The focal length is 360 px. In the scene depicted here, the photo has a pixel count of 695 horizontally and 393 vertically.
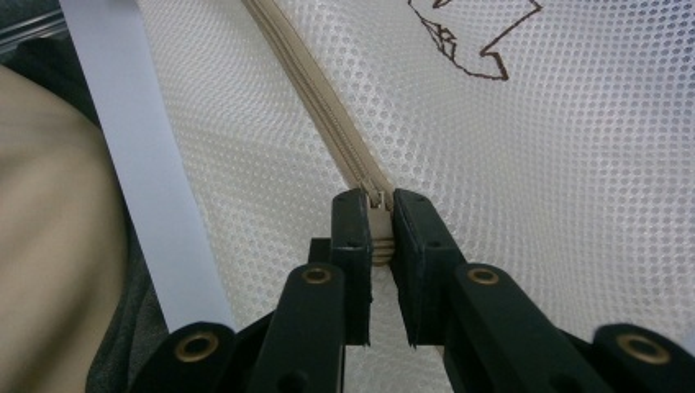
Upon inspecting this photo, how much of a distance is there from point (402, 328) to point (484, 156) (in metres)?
0.081

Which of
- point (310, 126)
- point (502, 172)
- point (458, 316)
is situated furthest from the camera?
point (502, 172)

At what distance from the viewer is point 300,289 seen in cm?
6.6

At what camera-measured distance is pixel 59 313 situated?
17.8 cm

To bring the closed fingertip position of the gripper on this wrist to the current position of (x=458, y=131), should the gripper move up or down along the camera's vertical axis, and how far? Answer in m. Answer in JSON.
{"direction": "up", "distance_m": 0.032}

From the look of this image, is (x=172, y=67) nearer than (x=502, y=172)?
No

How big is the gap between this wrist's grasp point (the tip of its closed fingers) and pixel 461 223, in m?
0.030

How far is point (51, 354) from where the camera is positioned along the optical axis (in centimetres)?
17.3

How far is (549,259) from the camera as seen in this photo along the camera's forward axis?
0.440 feet

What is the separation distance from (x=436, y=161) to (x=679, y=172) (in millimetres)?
102

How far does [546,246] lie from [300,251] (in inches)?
3.71

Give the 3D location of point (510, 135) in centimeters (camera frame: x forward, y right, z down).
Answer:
(15.5, 7.1, -2.7)

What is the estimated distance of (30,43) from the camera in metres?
0.291

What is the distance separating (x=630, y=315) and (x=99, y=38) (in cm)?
27.7

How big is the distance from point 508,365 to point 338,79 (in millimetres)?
92

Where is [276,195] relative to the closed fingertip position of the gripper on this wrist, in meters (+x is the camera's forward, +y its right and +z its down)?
(0.010, -0.033, -0.007)

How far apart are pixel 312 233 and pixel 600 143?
0.130 metres

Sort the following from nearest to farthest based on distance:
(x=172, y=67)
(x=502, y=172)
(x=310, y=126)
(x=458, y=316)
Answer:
(x=458, y=316), (x=310, y=126), (x=502, y=172), (x=172, y=67)

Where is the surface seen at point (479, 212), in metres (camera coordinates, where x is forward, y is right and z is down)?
(0.128, 0.048, 0.006)

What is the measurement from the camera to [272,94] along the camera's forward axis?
0.480 ft

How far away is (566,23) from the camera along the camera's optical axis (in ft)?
0.540

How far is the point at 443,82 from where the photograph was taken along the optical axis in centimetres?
15.6

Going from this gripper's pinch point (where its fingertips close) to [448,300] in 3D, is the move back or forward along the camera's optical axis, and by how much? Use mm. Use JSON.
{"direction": "back", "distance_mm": 39}

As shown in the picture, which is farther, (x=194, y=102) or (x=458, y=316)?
(x=194, y=102)

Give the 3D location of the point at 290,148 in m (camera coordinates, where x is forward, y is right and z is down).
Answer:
(0.119, -0.019, -0.016)

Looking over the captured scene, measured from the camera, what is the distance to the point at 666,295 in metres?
0.128
